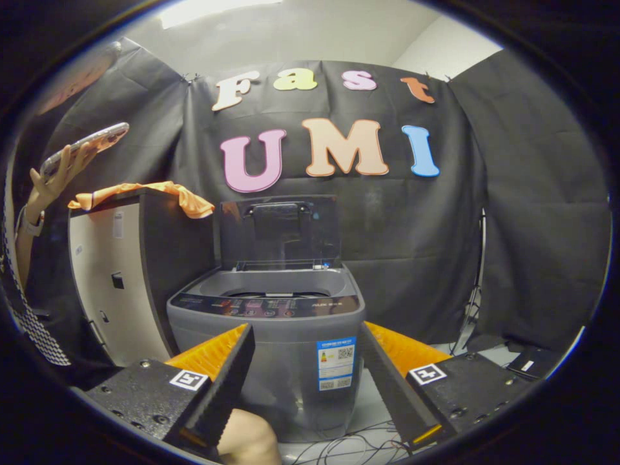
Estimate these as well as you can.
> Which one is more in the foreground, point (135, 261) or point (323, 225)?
point (135, 261)
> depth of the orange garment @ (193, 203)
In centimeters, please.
46.7 centimeters
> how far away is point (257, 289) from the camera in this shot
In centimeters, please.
59.8 centimeters
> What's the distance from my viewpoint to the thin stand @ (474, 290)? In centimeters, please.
86.9 centimeters
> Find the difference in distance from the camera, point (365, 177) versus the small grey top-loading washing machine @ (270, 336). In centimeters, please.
49.4 centimeters
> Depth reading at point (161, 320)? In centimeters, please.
30.1 centimeters
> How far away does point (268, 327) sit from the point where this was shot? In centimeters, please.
30.6 centimeters
